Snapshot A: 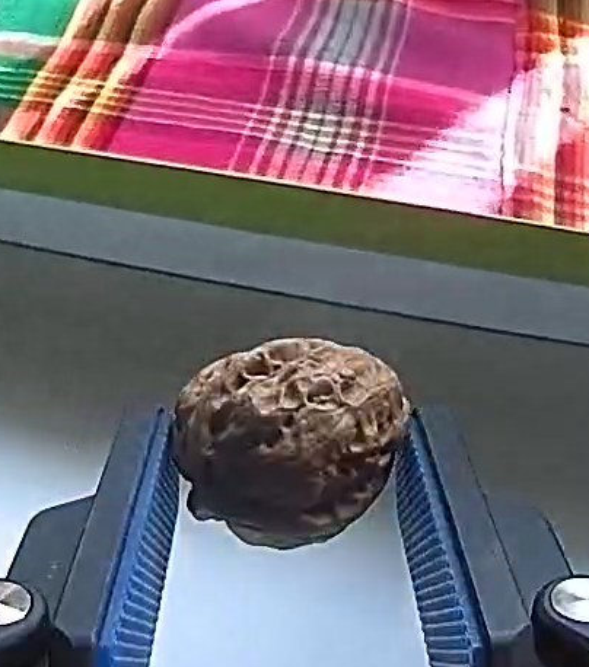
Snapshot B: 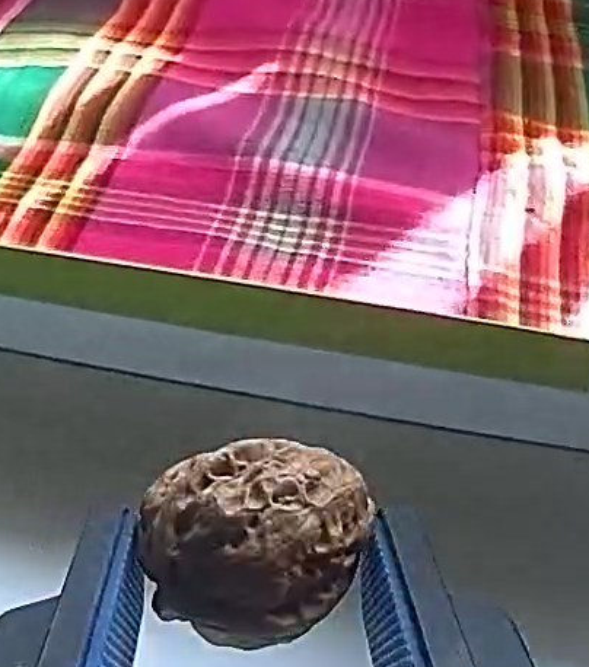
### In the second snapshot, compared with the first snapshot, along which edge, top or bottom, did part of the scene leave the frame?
Bottom.

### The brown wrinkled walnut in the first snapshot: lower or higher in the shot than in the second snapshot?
Higher.

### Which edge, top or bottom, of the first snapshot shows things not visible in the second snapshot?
Bottom.

